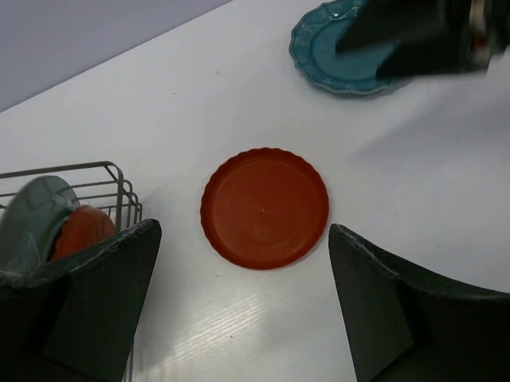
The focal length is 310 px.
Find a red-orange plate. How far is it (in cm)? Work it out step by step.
Pixel: (264, 211)
Endpoints: (201, 208), (328, 208)
Size in the image = 328 - 201 = 127 px
Real size: about 17.3 cm
Depth = focal length * real size / size in the image = 310 * 17.3 / 127 = 42.2 cm
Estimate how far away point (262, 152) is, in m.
0.46
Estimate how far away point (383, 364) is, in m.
0.09
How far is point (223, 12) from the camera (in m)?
0.59
